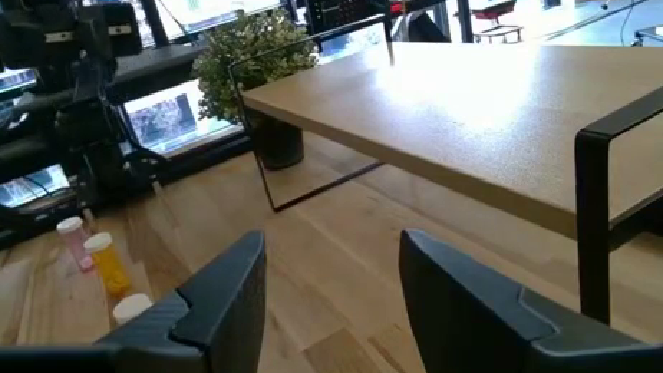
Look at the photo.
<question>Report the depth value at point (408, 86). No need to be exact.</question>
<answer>373 mm</answer>
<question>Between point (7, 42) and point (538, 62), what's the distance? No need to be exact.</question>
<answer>501 mm</answer>
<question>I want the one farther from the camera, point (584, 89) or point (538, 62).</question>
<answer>point (538, 62)</answer>
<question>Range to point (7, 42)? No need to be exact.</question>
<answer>447 mm</answer>
